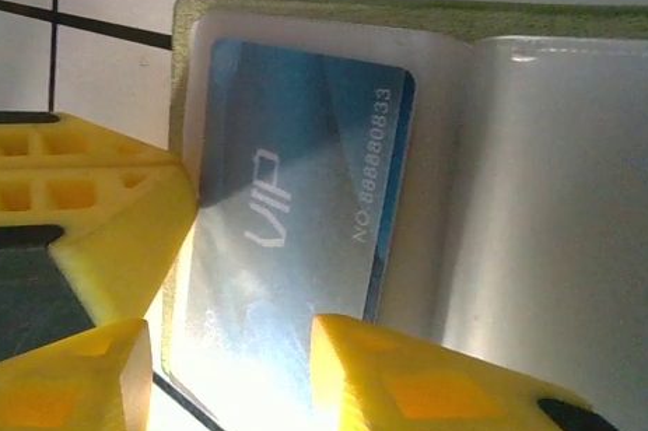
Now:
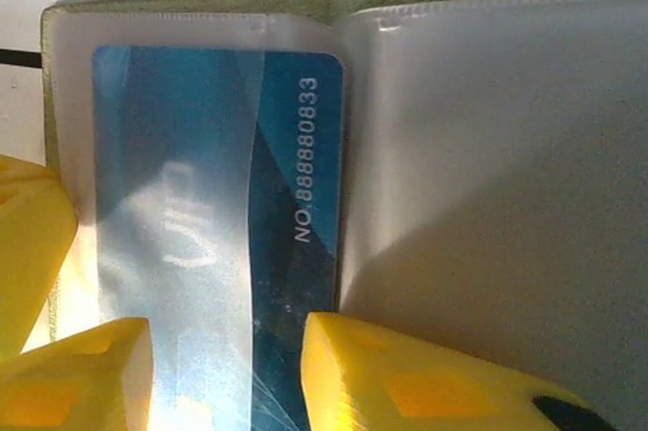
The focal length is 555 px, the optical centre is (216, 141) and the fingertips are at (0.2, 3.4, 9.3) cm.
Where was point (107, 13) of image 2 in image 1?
[241, 10]
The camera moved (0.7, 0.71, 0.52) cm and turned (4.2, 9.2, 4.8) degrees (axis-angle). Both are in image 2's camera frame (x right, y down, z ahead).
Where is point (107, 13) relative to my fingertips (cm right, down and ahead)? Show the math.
Same point in image 1: (241, 10)
Lens distortion: small
With the camera's turn undone = (241, 10) rotated by (-4.2, -9.2, -4.8) degrees = (143, 54)
Shift in y = 54 - 13 = 41 px
Pixels from centre = 54 - 141 = -87 px
Depth = (focal length · move down - pixels from centre · move ahead) / shift = (555 · 0.71 - (-87) · 0.52) / 41 = (394.05 - (-45.24)) / 41 = 439.29 / 41 = 10.7 cm
Right of the camera = (x - centre x) · depth / focal length = (107 - 216) · 10.7 / 555 = -2.1 cm
Down from the camera = (y - centre y) · depth / focal length = (13 - 141) · 10.7 / 555 = -2.5 cm
Offset = (right, down, depth) - fingertips = (-2.1, -2.5, 10.7) - (0.2, 3.4, 9.3) = (-2.3, -5.9, 1.4) cm
If I closed now, would that point be between the fingertips? no
